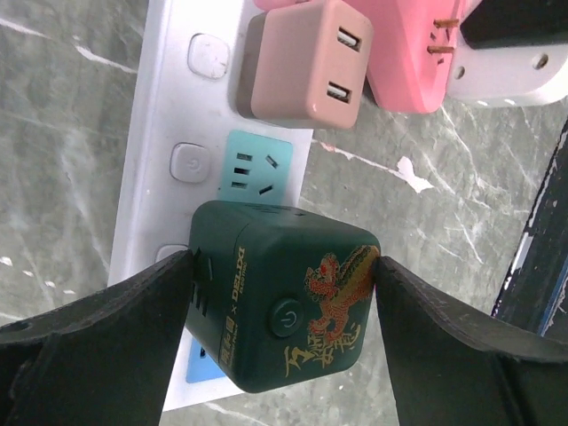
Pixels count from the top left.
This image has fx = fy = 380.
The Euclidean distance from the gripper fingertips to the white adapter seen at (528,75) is 4.7 inches.
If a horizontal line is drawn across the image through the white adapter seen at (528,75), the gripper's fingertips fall below it.
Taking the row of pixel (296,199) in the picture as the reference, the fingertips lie below it.
